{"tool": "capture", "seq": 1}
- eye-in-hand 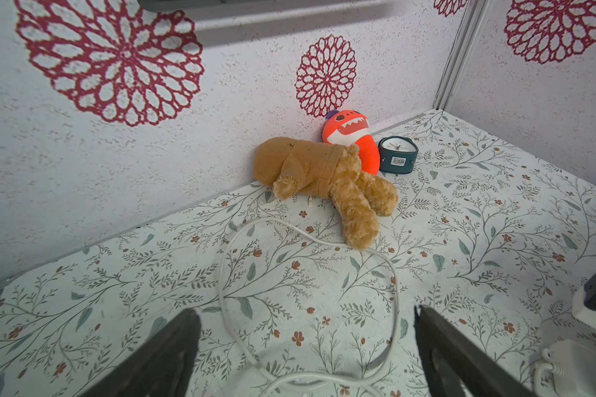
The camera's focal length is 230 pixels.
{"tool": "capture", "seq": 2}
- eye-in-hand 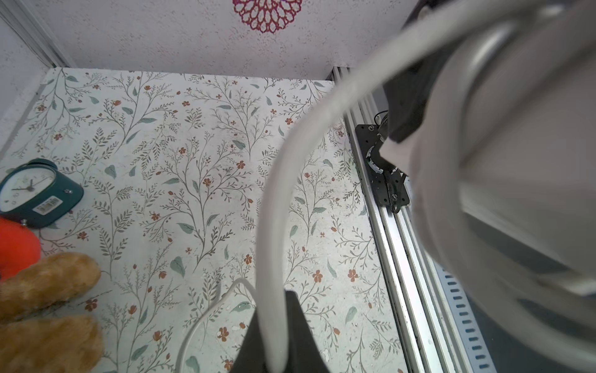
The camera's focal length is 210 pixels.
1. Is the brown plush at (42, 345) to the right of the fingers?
No.
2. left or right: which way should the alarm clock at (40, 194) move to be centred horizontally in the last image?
Right.
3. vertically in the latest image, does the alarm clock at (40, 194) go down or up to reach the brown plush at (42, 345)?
Down.
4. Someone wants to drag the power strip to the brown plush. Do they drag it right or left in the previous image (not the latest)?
Left.
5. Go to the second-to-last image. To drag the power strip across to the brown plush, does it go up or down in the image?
Up.
